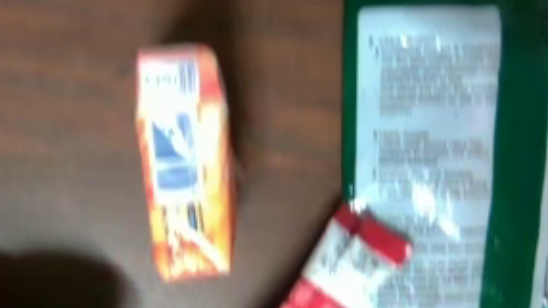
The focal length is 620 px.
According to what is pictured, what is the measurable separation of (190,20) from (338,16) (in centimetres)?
5.7

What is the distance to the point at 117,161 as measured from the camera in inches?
9.73

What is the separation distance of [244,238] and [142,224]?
0.138 ft

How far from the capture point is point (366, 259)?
24.3 centimetres

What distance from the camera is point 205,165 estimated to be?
0.199 metres

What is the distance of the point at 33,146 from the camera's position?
0.799 feet

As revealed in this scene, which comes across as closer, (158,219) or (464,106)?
(158,219)

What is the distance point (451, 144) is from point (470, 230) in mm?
35

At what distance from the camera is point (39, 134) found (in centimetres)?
24.3

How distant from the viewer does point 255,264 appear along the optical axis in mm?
257

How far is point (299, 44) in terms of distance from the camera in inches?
9.76

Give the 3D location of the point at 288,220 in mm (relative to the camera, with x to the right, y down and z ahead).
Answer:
(5, 28, 256)

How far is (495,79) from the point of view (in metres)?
0.241

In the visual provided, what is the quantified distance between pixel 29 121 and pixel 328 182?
12.2 cm

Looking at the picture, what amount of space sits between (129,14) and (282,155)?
81 mm

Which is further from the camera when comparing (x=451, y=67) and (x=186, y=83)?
(x=451, y=67)

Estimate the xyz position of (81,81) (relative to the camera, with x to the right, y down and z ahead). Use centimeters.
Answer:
(-7.6, -2.9, 24.2)

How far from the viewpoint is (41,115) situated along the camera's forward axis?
24.2 centimetres

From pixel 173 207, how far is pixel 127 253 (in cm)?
6.4

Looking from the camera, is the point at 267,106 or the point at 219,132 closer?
the point at 219,132

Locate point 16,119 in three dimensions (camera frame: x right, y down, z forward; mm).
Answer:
(-103, -14, 242)
